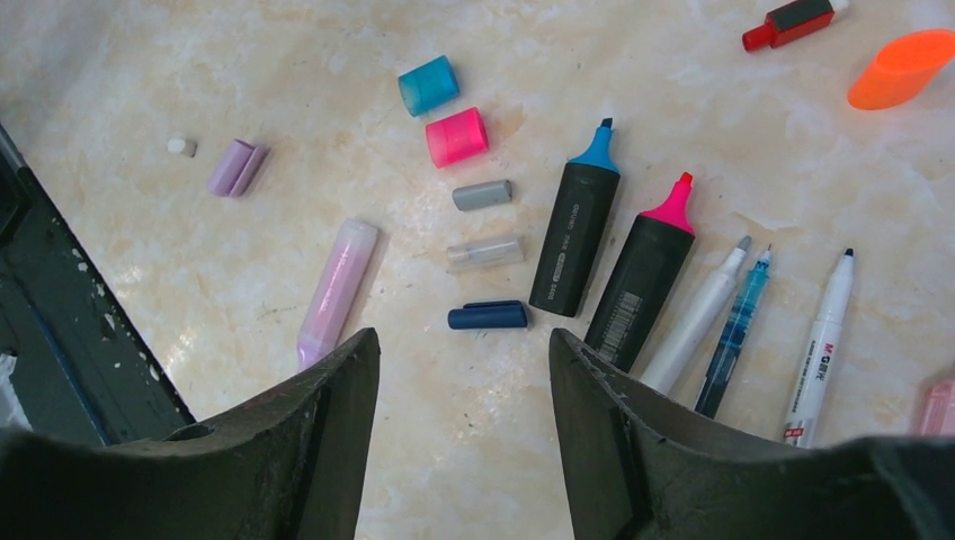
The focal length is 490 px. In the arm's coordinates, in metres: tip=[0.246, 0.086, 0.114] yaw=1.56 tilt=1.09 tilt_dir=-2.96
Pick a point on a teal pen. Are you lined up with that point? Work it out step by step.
Teal pen: at (757, 278)
Going straight down, the gripper lands at: (541, 350)
Error right in the image ≈ 0.099 m
Error up in the image ≈ 0.029 m
Image right, in the arm's axes = (cos(yaw), sin(yaw)) = (cos(1.56), sin(1.56)) = (0.011, 1.000)
Image up, in the arm's axes = (-sin(yaw), cos(yaw)) = (-1.000, 0.011)
Move = error right * image right + error up * image up = 0.099 * (0.011, 1.000) + 0.029 * (-1.000, 0.011) = (-0.028, 0.099) m
Target = tip + move = (0.246, 0.086) + (-0.028, 0.099) = (0.218, 0.185) m
Distance to move = sqrt((-0.028)^2 + 0.099^2) = 0.103 m
Lined up (within 0.02 m)? 0.103 >= 0.02, so no
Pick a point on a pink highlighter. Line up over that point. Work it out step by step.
Pink highlighter: at (356, 239)
Going straight down, the gripper lands at: (541, 350)
Error right in the image ≈ -0.105 m
Error up in the image ≈ 0.065 m
Image right, in the arm's axes = (cos(yaw), sin(yaw)) = (cos(1.56), sin(1.56)) = (0.011, 1.000)
Image up, in the arm's axes = (-sin(yaw), cos(yaw)) = (-1.000, 0.011)
Move = error right * image right + error up * image up = -0.105 * (0.011, 1.000) + 0.065 * (-1.000, 0.011) = (-0.066, -0.104) m
Target = tip + move = (0.246, 0.086) + (-0.066, -0.104) = (0.180, -0.018) m
Distance to move = sqrt((-0.066)^2 + (-0.104)^2) = 0.123 m
Already lined up (within 0.02 m)? 0.123 >= 0.02, so no
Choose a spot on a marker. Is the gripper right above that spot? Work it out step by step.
Marker: at (804, 410)
Going straight down, the gripper lands at: (541, 350)
Error right in the image ≈ 0.110 m
Error up in the image ≈ -0.026 m
Image right, in the arm's axes = (cos(yaw), sin(yaw)) = (cos(1.56), sin(1.56)) = (0.011, 1.000)
Image up, in the arm's axes = (-sin(yaw), cos(yaw)) = (-1.000, 0.011)
Move = error right * image right + error up * image up = 0.110 * (0.011, 1.000) + (-0.026) * (-1.000, 0.011) = (0.027, 0.110) m
Target = tip + move = (0.246, 0.086) + (0.027, 0.110) = (0.273, 0.196) m
Distance to move = sqrt(0.027^2 + 0.110^2) = 0.113 m
Lined up (within 0.02 m)? 0.113 >= 0.02, so no
